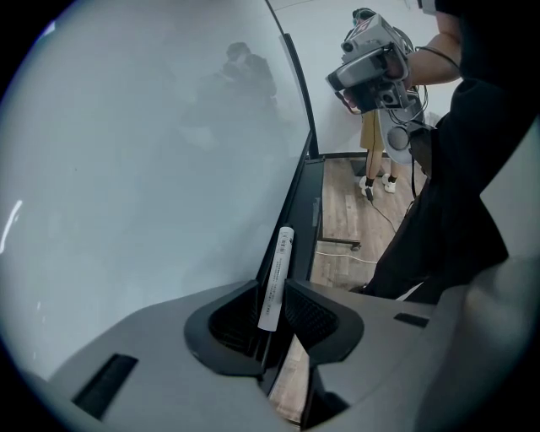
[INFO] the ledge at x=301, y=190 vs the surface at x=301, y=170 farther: The surface at x=301, y=170.
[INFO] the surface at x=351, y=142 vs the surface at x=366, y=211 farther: The surface at x=351, y=142.
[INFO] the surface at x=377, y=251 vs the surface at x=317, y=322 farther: The surface at x=377, y=251.
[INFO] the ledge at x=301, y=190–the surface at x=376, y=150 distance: 113.9 centimeters.
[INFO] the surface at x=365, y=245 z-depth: 82.8 centimeters.
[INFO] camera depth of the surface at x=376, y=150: 79.9 centimeters.
